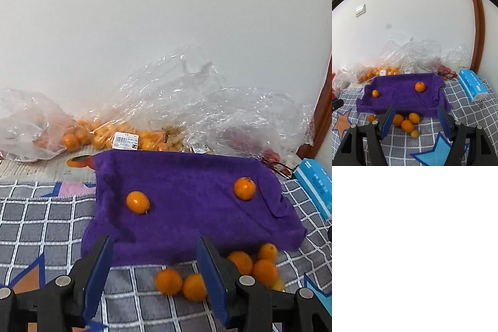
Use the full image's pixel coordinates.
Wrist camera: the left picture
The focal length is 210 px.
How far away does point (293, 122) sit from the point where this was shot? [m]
Approx. 0.506 m
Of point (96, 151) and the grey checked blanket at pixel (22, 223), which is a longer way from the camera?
Point (96, 151)
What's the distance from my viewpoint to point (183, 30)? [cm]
Approx. 40.6 cm
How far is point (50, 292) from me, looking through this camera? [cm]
Approx. 5.9 cm
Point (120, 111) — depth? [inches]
Approx. 16.6 in
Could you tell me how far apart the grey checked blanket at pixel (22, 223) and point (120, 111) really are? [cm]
Approx. 28.7 cm
